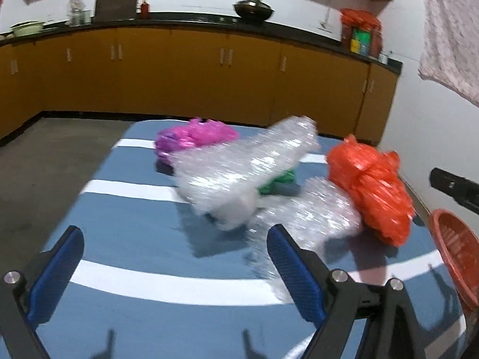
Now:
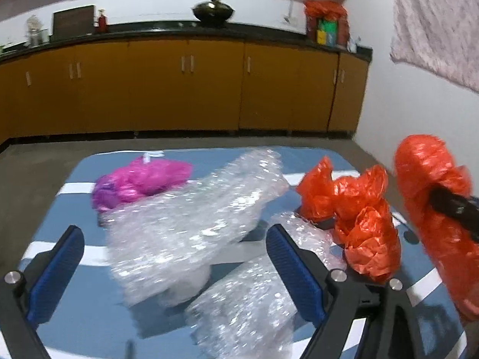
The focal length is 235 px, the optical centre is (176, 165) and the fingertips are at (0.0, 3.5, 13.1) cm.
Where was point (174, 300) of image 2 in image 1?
[227, 225]
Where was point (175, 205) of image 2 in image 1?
[233, 149]
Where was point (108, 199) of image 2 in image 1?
[171, 145]
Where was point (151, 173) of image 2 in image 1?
[207, 131]
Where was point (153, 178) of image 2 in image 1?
[208, 135]
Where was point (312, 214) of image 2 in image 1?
[338, 180]
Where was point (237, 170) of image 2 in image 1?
[280, 130]
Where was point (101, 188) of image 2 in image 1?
[166, 136]
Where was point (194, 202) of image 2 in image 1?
[246, 149]
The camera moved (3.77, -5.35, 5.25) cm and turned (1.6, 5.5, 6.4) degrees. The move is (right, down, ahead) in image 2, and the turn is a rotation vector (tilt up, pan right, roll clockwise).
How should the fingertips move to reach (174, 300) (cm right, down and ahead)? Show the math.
Same point in image 1: (227, 225)
Lens distortion: too large to triangulate
Depth ≈ 17.6 cm
Right of the camera ≈ -0.2 cm
Down from the camera ≈ 11.5 cm
Offset = (right, down, depth) − fingertips = (-0.2, 11.5, 17.6) − (0.0, 3.5, 13.1) = (-0.2, 8.0, 4.5) cm
Between the fingers? no
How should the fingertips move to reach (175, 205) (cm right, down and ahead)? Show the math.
Same point in image 1: (233, 149)
Lens distortion: small
With the camera's turn undone = (233, 149) rotated by (-1.6, -5.5, -6.4) degrees = (208, 151)
Disparity in y = 151 − 205 = -54 px
Pixels from centre = 151 − 165 = -14 px
Depth = (focal length × move down − pixels from centre × move ahead) ÷ disparity = (235 × (-5.35) − (-14) × 5.25) ÷ (-54) = (-1257.25 − (-73.5)) ÷ (-54) = -1183.75 ÷ (-54) = 21.9 cm
Right of the camera = (x − centre x) × depth ÷ focal length = (175 − 176) × 21.9 ÷ 235 = -0.1 cm
Down from the camera = (y − centre y) × depth ÷ focal length = (205 − 165) × 21.9 ÷ 235 = 3.7 cm
Offset = (right, down, depth) − fingertips = (-0.1, 3.7, 21.9) − (0.0, 3.5, 13.1) = (-0.1, 0.2, 8.8) cm
Between the fingers? no
